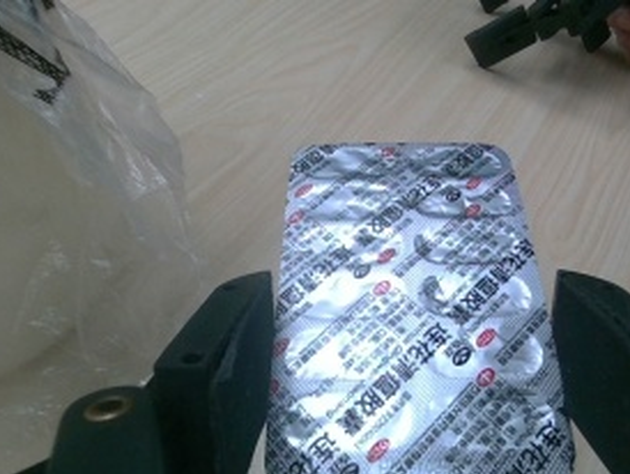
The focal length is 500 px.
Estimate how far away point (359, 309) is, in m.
0.097
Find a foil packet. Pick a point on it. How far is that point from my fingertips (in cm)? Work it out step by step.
Where the fingertips would meet: pixel (410, 305), depth ≈ 11.2 cm
Foil packet: pixel (417, 383), depth ≈ 9.0 cm
Forward = object depth - fingertip depth = 9.0 - 11.2 = -2.2 cm
Right of the fingertips ≈ -0.1 cm
Down from the fingertips ≈ 1.3 cm
Distance = √(forward² + right² + down²) = √((-2.2)² + (-0.1)² + 1.3²) = 2.6 cm
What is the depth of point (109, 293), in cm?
14.5
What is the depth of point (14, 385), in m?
0.151
